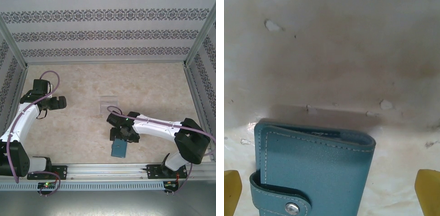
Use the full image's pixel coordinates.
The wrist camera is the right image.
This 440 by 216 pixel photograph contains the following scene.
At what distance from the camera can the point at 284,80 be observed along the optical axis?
11.1 centimetres

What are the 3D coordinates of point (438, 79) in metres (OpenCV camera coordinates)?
(0.064, -0.017, 0.108)

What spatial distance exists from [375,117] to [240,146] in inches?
3.88

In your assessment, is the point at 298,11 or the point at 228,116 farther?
the point at 228,116

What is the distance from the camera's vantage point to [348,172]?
4.28 inches

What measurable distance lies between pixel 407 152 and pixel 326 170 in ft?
0.196

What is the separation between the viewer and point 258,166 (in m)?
0.119

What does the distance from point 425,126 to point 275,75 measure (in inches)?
4.02

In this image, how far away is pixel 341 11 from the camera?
3.82 inches

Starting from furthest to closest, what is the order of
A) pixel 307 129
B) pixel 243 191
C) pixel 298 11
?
pixel 243 191 → pixel 307 129 → pixel 298 11

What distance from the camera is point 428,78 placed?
10.8cm

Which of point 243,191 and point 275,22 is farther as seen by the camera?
point 243,191

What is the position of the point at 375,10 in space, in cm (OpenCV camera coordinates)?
(2.3, -5.2, 9.7)

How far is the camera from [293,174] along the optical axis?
0.113 meters

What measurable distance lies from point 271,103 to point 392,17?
87mm

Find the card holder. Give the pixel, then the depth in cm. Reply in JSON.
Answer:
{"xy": [315, 170], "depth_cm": 11.0}

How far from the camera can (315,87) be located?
4.42 inches

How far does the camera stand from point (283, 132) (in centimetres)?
10.6
